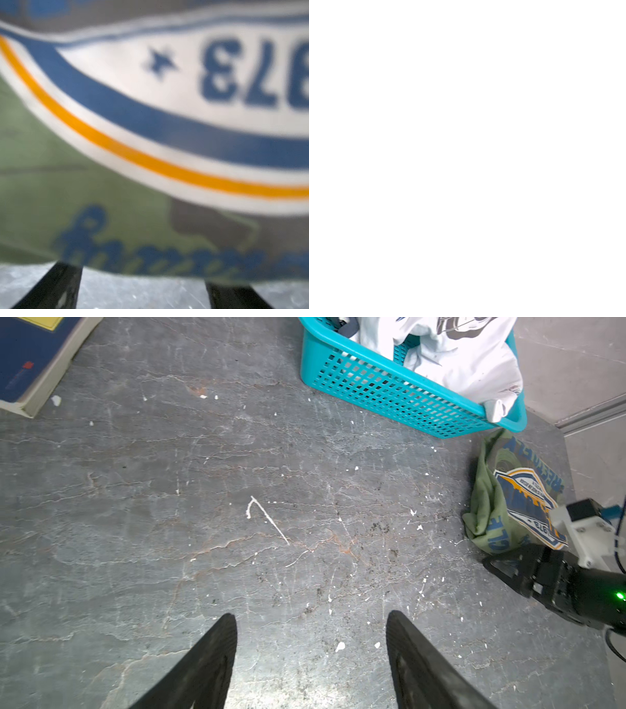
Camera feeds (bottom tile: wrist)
Question: For alignment with the teal basket at (389, 391), is a left correction of the hand required? Write 1 for yes and 0 for no.
Answer: 0

Question: How far forward must the end effector still travel before its fingertips draw level with the teal basket at (389, 391) (inches)? Reply in plain English.
Answer: Moving straight along its axis, the tool tip reaches the level of the teal basket at (389, 391) after 10.2 in.

Question: How much up-down offset separates the teal basket at (389, 391) from the TCP's approach line in the tool frame (inches)? Reply in plain English.
Answer: The end-effector-frame vertical offset from the gripper line to the teal basket at (389, 391) comes out to 3.3 in up.

